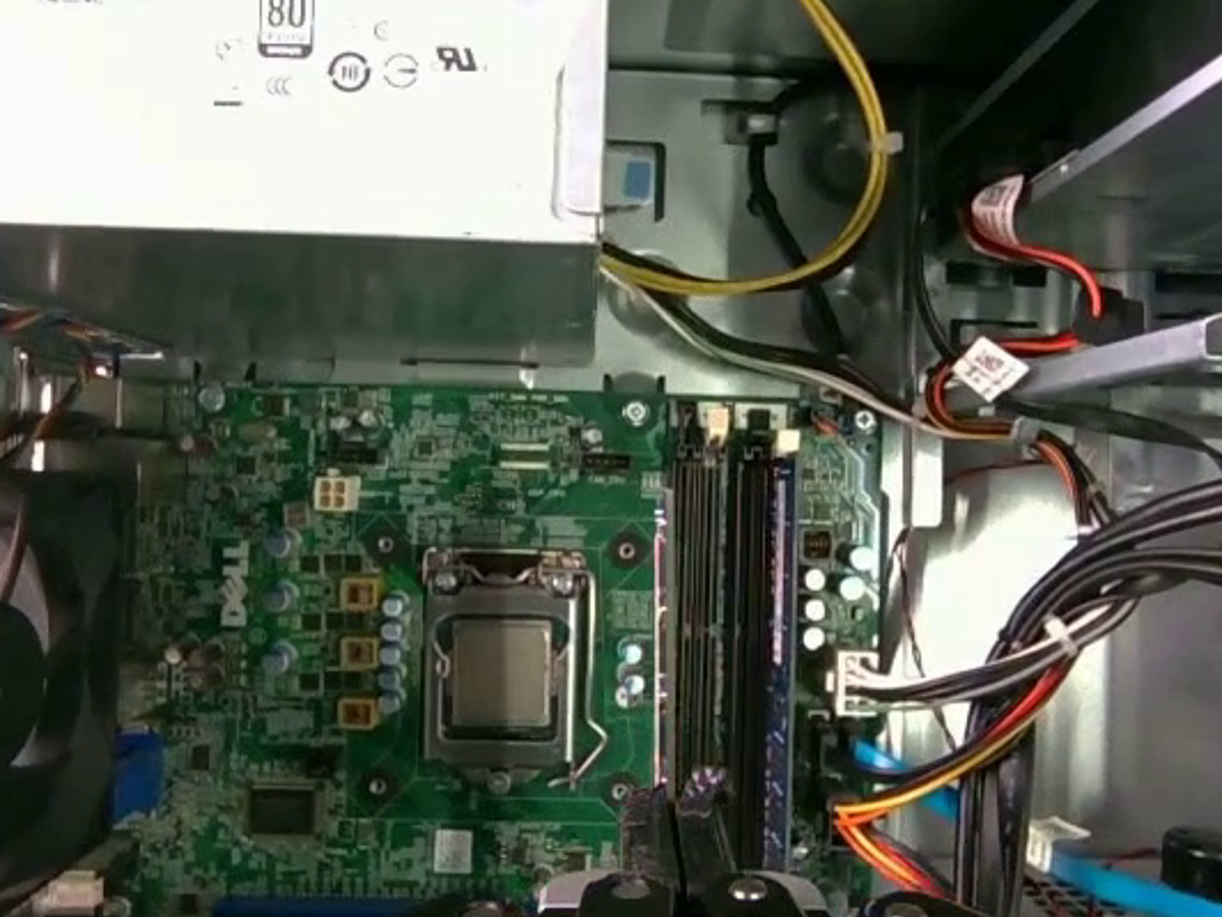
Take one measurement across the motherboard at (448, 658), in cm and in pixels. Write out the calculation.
Real size: about 21.0 cm
Opposite edges: (150, 654), (835, 665)
Apparent size = sqrt((835 - 150)^2 + (665 - 654)^2) = 685 px
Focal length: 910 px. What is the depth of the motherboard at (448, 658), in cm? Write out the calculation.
Distance from the camera = focal length * real size / apparent size = 910 * 21.0 / 685 = 27.9 cm
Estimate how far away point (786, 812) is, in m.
0.27
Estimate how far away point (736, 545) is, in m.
0.28
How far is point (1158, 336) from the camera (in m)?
0.17
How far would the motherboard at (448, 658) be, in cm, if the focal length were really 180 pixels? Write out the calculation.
Distance from the camera = focal length * real size / apparent size = 180 * 21.0 / 685 = 5.5 cm
